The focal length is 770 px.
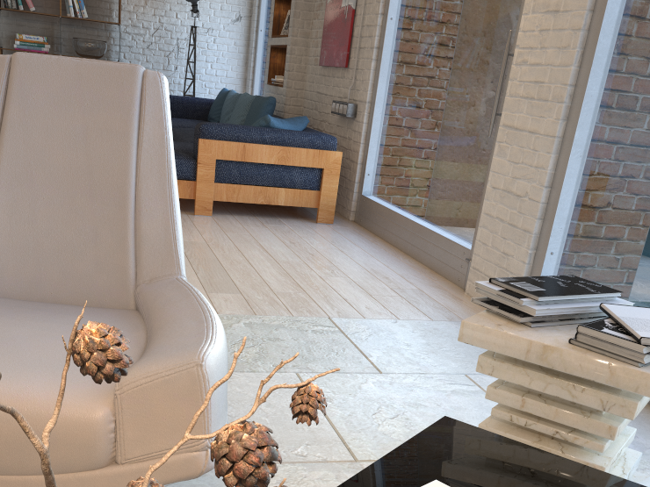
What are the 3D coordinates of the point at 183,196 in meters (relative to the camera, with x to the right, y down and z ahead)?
(-1.03, -0.33, 5.68)

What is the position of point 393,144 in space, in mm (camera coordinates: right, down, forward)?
(488, -687, 5775)

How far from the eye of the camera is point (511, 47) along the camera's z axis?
435 centimetres

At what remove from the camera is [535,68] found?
3935 millimetres

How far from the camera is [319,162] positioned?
232 inches

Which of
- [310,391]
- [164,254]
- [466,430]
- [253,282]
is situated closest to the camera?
[310,391]

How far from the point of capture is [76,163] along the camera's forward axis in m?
2.03

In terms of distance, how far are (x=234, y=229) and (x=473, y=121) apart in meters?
1.72

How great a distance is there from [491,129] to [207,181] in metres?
2.24

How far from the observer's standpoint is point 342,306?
149 inches

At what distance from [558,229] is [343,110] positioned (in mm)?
2953

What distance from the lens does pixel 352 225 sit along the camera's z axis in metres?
6.11

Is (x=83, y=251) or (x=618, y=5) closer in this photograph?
(x=83, y=251)

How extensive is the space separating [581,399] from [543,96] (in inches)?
89.9

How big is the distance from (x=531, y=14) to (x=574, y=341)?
8.35 feet

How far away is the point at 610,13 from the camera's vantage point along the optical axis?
3.55 m

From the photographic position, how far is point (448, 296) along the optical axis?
168 inches

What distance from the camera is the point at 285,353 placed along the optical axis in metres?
3.03

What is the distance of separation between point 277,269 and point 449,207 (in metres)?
1.19

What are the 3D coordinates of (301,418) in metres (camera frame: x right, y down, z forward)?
(-0.01, 0.11, 0.47)

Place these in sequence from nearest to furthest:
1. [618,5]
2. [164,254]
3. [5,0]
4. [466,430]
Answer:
[466,430] → [164,254] → [618,5] → [5,0]

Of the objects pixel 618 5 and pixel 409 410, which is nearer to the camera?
pixel 409 410
